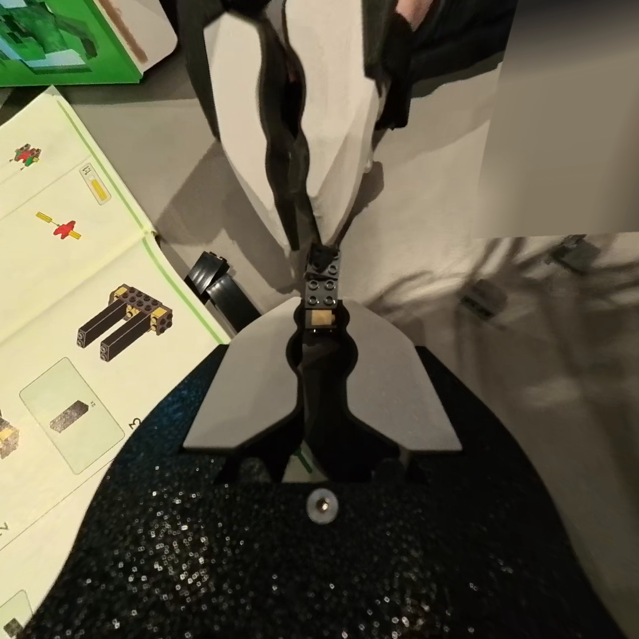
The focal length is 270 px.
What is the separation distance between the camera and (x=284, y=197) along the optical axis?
0.383 ft

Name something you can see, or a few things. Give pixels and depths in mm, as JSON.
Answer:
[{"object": "grey tabletop", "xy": [397, 214], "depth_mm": 159}, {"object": "green cardboard box", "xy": [65, 41], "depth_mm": 202}]

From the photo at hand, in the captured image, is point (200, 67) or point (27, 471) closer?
point (200, 67)

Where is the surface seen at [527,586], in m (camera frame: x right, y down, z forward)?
(0.032, 0.041, 0.041)

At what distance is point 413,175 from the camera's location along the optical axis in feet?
0.541

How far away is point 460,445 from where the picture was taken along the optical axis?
0.211ft

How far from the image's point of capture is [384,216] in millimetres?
160

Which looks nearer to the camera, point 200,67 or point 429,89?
point 200,67

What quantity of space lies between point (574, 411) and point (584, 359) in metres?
0.024

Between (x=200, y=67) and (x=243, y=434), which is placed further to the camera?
(x=200, y=67)

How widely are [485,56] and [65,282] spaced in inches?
12.57

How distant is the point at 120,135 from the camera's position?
21.4cm

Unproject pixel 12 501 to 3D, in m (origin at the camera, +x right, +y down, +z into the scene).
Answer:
(-0.156, 0.092, 0.136)

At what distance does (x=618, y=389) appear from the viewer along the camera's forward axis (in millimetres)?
118

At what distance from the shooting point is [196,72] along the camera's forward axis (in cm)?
11.5

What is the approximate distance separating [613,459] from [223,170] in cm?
26.2

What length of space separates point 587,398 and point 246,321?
0.539ft

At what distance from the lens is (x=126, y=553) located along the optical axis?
44mm
